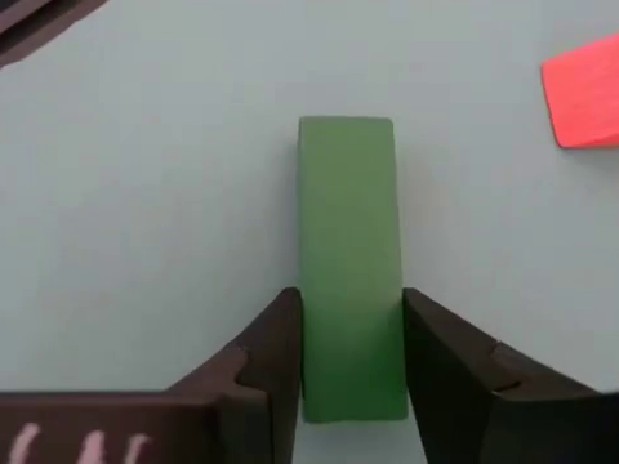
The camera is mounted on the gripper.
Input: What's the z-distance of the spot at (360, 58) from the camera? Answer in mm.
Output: 117 mm
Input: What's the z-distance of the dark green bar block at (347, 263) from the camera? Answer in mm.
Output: 95 mm
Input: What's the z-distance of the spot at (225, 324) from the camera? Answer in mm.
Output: 102 mm
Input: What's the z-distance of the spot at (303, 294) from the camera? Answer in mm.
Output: 93 mm
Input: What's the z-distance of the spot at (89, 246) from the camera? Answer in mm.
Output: 104 mm
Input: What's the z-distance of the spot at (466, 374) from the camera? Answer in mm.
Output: 65 mm
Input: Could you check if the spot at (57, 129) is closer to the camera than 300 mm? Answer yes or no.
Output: yes
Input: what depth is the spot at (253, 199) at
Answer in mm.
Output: 108 mm
